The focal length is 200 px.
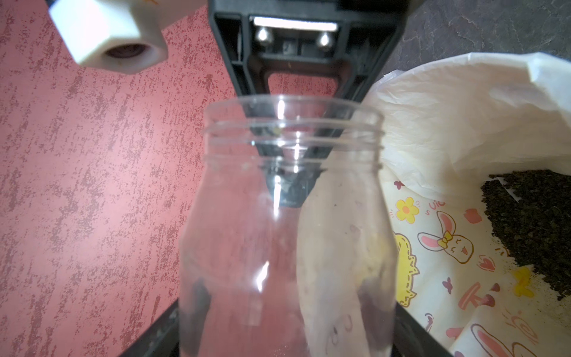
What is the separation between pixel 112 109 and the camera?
1.317 feet

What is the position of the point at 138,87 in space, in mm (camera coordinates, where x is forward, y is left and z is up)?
(426, 308, 179)

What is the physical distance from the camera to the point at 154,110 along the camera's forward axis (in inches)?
17.00

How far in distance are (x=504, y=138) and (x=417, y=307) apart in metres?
0.179

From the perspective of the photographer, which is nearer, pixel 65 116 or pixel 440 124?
pixel 440 124

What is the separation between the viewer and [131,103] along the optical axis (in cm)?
41.6

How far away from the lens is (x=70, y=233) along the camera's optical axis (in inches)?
13.83

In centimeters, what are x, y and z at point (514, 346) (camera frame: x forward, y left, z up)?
(17.6, -20.4, -14.0)

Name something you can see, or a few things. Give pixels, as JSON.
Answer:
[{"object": "clear cylindrical plastic jar", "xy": [285, 247]}]

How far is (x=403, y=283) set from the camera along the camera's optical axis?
0.244m

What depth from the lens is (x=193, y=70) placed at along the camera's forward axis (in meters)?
0.479

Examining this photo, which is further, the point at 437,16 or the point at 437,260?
the point at 437,16

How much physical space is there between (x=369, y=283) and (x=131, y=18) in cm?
13.0

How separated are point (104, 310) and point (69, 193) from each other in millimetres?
206

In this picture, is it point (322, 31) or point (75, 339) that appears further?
point (75, 339)

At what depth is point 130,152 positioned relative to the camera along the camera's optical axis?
403mm

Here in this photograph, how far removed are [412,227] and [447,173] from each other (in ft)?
0.273

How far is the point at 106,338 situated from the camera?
0.354 m
